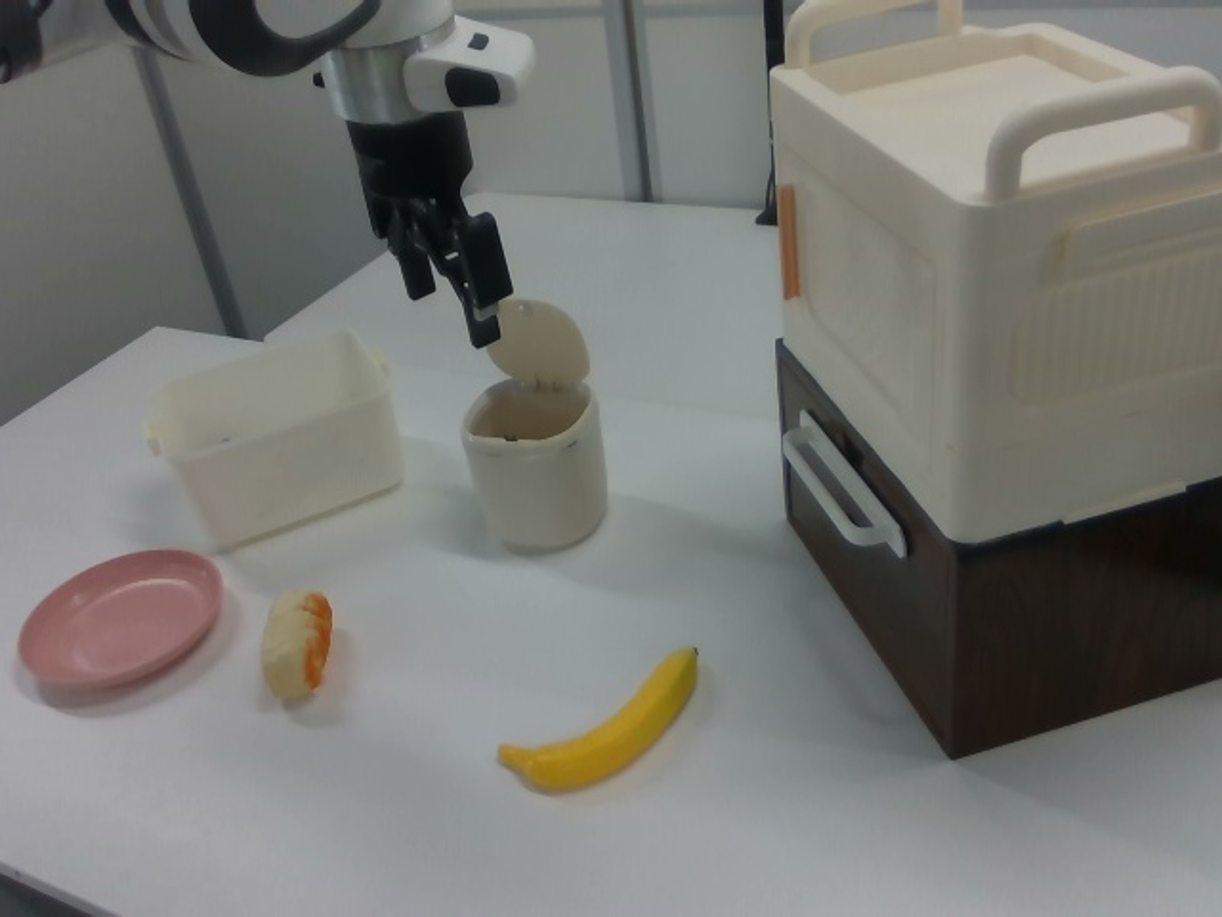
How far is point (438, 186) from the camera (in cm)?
75.0
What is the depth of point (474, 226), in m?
0.745
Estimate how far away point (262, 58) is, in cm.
61.7
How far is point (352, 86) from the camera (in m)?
0.700
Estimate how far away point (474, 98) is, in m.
0.705
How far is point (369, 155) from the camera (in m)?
0.739
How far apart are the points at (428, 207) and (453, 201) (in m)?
0.017
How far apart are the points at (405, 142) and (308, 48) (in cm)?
10.8
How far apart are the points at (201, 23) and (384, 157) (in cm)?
15.7
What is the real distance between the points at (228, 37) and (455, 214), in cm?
19.7
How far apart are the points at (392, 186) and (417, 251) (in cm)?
11.6
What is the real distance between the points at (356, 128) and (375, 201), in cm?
10.0
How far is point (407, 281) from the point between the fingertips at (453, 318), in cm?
4.8
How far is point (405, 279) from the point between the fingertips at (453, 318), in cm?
5.0
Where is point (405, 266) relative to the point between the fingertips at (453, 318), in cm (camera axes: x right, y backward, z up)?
-3.6, -0.6, 3.9
